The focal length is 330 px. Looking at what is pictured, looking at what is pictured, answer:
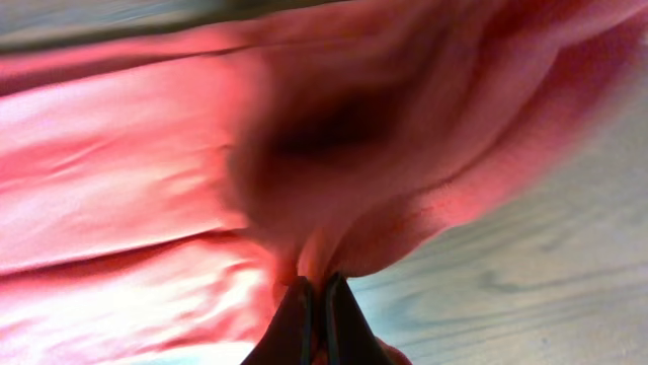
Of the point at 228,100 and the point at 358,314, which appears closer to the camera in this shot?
the point at 358,314

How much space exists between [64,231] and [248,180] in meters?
0.094

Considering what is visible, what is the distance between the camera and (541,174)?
0.211 metres

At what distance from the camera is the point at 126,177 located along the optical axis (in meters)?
0.163

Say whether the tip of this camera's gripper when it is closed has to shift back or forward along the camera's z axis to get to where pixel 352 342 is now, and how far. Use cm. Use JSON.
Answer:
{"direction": "back", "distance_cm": 3.5}

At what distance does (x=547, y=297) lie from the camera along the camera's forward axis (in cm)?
27.0

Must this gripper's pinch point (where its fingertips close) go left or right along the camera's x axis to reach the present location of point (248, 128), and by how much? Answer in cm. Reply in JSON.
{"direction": "left", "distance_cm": 3.7}

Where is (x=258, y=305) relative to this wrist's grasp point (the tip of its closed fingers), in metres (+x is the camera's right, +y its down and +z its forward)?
(-0.037, 0.040, 0.103)

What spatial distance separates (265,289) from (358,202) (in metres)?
0.076

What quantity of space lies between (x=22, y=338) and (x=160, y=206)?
102 millimetres

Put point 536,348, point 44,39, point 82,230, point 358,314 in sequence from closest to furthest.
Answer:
point 358,314 → point 44,39 → point 82,230 → point 536,348

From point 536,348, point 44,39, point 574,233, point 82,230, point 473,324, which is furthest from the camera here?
point 536,348

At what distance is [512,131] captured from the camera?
0.199 meters

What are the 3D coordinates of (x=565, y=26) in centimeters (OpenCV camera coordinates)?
(13.1, -8.2, 17.4)

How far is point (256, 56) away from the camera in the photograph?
0.151 m

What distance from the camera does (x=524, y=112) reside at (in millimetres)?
194

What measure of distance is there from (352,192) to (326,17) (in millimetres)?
92

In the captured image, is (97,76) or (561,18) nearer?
(97,76)

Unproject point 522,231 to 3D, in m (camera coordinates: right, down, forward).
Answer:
(0.142, 0.036, 0.230)

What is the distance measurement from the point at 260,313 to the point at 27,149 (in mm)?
144

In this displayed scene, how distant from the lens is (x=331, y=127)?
17.9 centimetres

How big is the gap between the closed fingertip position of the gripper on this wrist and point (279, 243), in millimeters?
97

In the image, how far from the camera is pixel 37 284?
0.167 metres

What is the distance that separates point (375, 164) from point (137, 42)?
131 mm

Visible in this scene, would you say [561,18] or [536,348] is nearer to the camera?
[561,18]

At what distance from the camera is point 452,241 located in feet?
0.719

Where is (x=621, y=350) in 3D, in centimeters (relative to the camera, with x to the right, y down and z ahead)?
(30.7, 17.3, 33.4)
